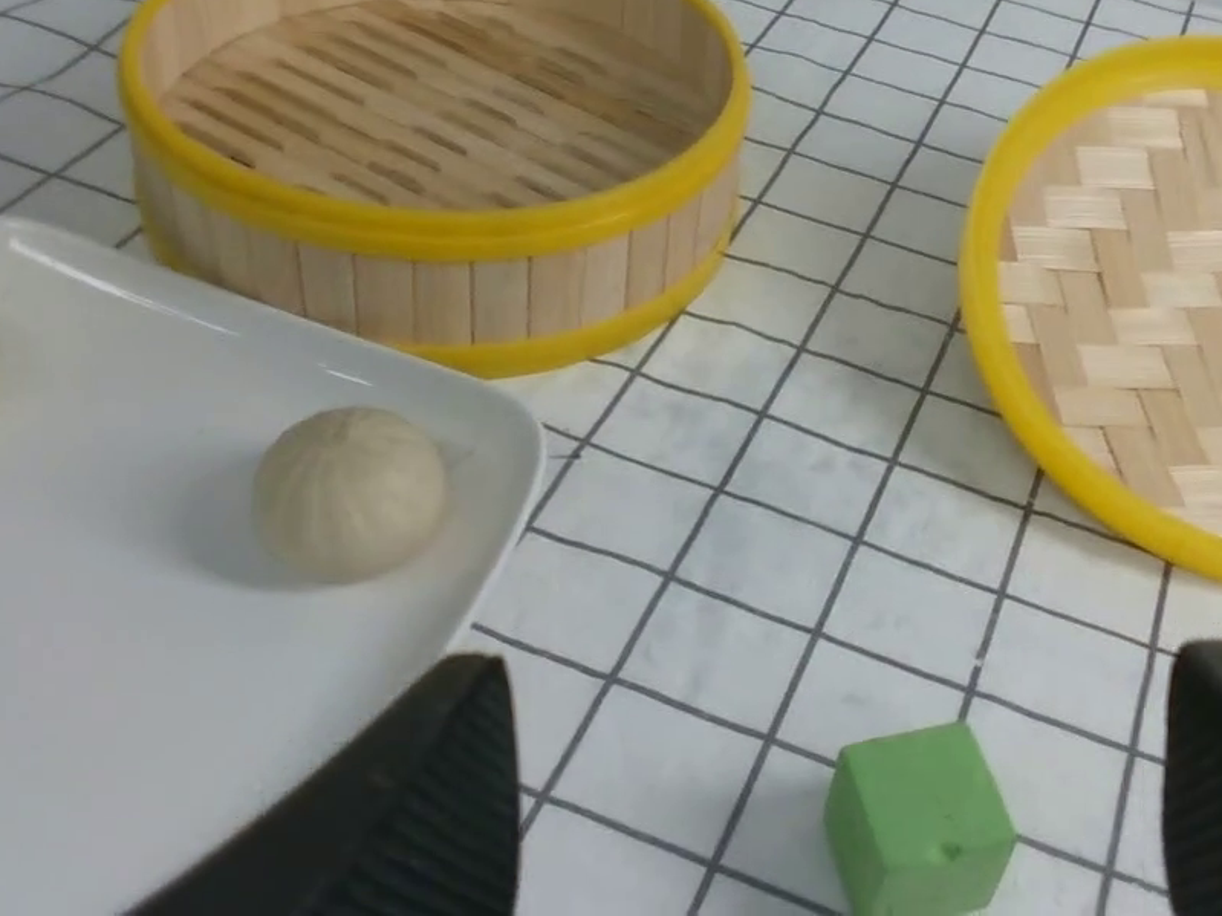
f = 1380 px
Query: Grasp planning: width of the beige bun at (349, 493), in inches? No need to be exact. Don't use digits.
Result: Two inches.
Query: please estimate depth for the cube at (916, 815)
Give it in inches. No need to be exact. Don't use digits.
Result: Thirteen inches.
